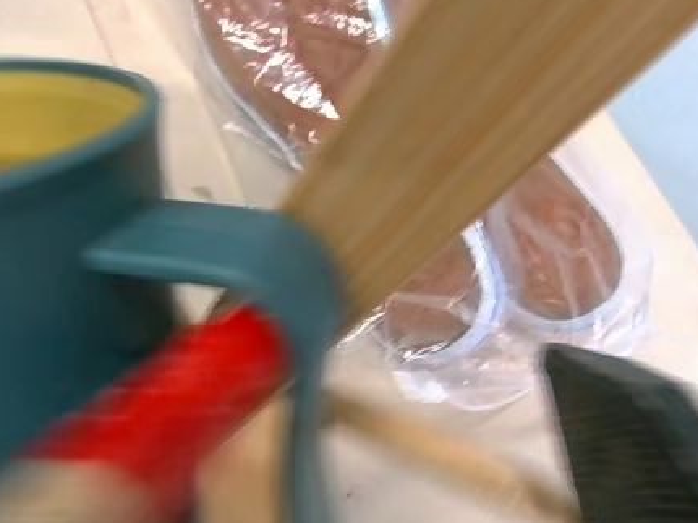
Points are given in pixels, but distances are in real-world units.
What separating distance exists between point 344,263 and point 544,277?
19.4 cm

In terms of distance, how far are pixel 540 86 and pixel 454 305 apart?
0.189 m

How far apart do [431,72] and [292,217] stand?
2.9 cm

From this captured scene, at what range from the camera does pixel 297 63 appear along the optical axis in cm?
27.6

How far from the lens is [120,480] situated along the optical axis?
59 mm

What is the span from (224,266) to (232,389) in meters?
0.015

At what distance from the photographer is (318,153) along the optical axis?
94 millimetres

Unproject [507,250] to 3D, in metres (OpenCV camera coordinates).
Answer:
(0.065, -0.004, 0.270)

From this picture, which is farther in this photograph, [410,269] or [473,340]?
[473,340]

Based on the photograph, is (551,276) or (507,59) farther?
(551,276)

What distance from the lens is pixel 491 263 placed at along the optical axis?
0.877 ft

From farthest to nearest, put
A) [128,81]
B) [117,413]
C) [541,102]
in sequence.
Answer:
[128,81] → [541,102] → [117,413]

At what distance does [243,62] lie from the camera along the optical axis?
286 millimetres

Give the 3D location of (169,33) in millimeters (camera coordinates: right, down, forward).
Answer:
(-97, -122, 344)

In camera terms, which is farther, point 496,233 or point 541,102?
point 496,233

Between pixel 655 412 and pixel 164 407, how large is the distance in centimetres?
5.5

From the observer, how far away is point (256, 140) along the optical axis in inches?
12.16

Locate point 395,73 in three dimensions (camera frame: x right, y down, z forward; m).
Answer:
(0.006, -0.024, 0.085)

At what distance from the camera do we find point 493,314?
27.7 centimetres

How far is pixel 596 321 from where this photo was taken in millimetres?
301

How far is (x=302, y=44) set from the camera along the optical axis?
27.4cm

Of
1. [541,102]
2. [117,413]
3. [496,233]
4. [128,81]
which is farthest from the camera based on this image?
[496,233]

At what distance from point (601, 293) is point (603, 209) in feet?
0.127
